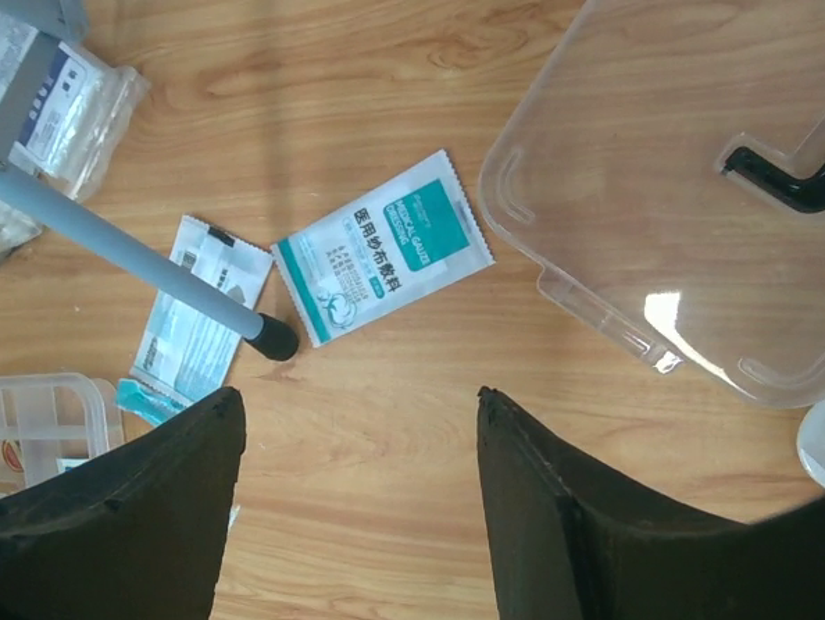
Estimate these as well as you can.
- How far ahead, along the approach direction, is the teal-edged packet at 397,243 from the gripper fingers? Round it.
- 6 in
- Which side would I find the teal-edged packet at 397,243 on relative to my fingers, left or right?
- right
